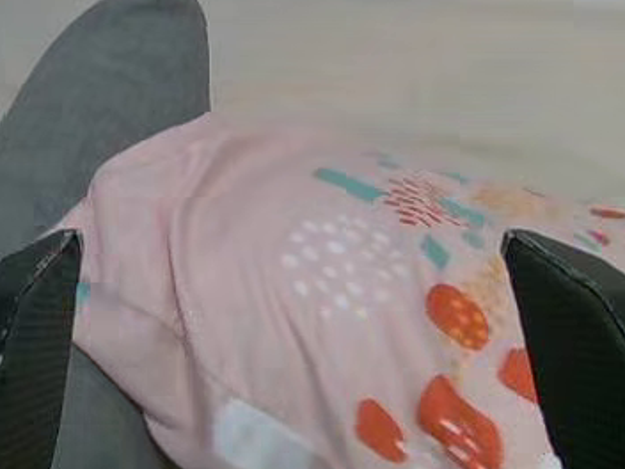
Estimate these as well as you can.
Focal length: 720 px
Query: Which lies at the greater depth: the point at x=18, y=105 or the pink pillow at x=375, y=310? Use a full sentence.
Result: Comparing the pink pillow at x=375, y=310 and the point at x=18, y=105, the more distant object is the point at x=18, y=105.
Query: Checking: how far is the pink pillow at x=375, y=310 from the point at x=293, y=391? Use a full sentence.
Result: The estimated distance from the point at x=293, y=391 to the pink pillow at x=375, y=310 is 4.8 cm.
Query: How far off is the point at x=109, y=123 from the point at x=18, y=105? Use a full sentence.
Result: Measured in 3D, the distance from the point at x=18, y=105 to the point at x=109, y=123 is 6.5 cm.
Query: Tell me how far into the scene the point at x=272, y=318 sits, measured from the camera. Use a full sentence.
Result: The distance between the camera and the point at x=272, y=318 comes out to 30.5 cm.
Query: how far away is the point at x=52, y=114 from the point at x=94, y=423
Use a full sentence.
Result: The distance separating the point at x=94, y=423 and the point at x=52, y=114 is roughly 19.6 cm.
Query: How much distance lies between the point at x=206, y=448 and the point at x=272, y=318, point to point? Use a full sentence.
Result: The straight-line distance between the point at x=206, y=448 and the point at x=272, y=318 is 5.8 cm.
